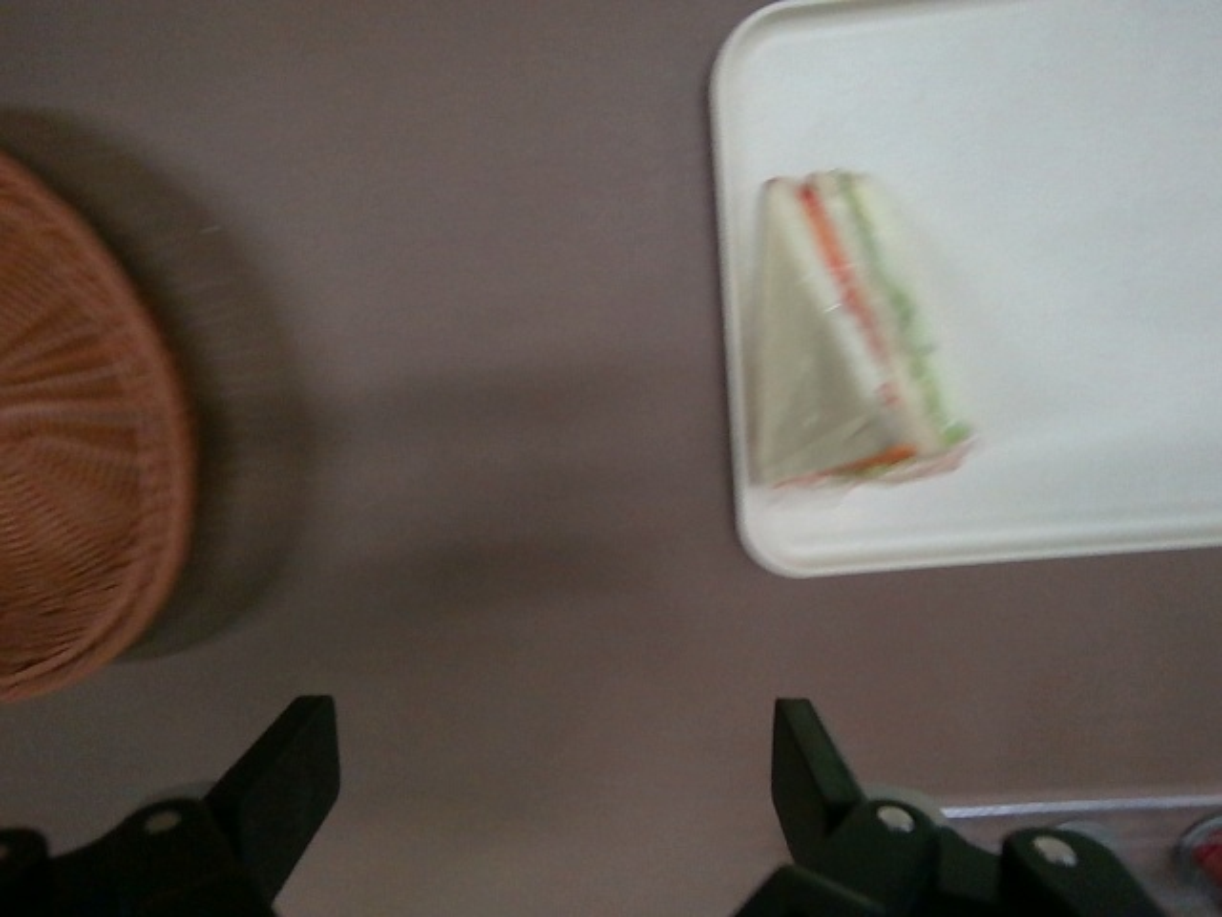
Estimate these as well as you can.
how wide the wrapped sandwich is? 3.1 inches
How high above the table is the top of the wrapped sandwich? It reaches 2.3 inches.
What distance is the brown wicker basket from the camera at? 14.9 inches, roughly.
